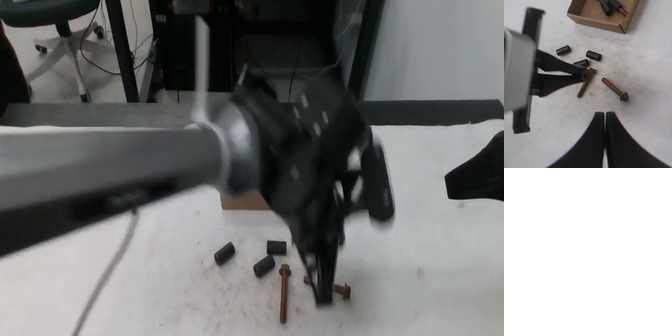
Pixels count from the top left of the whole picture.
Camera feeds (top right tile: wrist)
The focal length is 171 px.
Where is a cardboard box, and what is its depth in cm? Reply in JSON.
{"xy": [598, 21], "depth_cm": 38.4}
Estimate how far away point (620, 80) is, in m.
0.370
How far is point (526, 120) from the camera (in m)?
0.168
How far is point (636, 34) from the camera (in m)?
0.384
